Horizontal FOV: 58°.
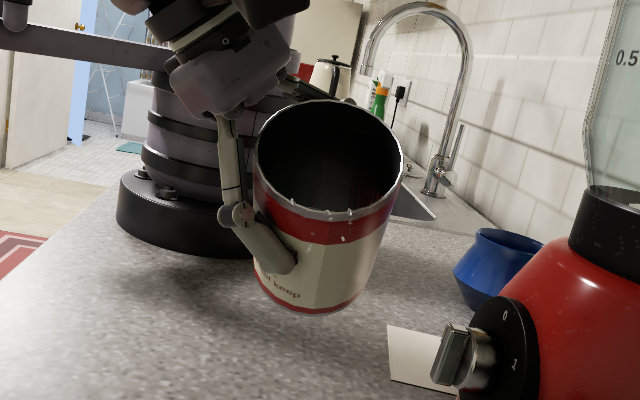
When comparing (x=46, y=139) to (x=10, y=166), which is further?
(x=46, y=139)

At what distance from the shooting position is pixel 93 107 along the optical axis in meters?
6.134

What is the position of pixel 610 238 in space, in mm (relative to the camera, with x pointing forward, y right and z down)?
(272, 138, 18)

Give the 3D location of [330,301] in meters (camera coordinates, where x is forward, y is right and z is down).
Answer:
(0.334, 0.006, 0.059)

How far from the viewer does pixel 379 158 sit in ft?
1.032

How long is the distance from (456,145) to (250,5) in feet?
3.040

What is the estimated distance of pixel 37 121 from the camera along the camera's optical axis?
160.97 inches

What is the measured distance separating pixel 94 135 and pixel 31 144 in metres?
1.405

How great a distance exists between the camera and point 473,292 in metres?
0.580

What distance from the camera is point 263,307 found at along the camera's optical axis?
504 millimetres

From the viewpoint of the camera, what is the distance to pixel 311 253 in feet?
0.947

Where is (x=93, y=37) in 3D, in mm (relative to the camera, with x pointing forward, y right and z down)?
(519, -205, -147)

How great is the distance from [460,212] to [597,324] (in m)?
0.815

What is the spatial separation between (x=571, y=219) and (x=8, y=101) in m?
3.839

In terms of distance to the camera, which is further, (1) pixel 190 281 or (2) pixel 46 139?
(2) pixel 46 139

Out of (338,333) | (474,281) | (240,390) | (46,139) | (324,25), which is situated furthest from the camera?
(46,139)

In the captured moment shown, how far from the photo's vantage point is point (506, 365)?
283 mm

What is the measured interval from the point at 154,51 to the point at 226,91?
34.6 cm

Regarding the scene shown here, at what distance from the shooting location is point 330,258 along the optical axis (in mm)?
292

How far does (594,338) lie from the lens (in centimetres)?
25.6

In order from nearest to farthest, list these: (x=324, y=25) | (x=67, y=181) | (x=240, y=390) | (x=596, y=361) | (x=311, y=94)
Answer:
(x=596, y=361) → (x=311, y=94) → (x=240, y=390) → (x=324, y=25) → (x=67, y=181)

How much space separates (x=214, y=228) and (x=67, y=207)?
3096mm

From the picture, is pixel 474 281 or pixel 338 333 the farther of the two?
pixel 474 281
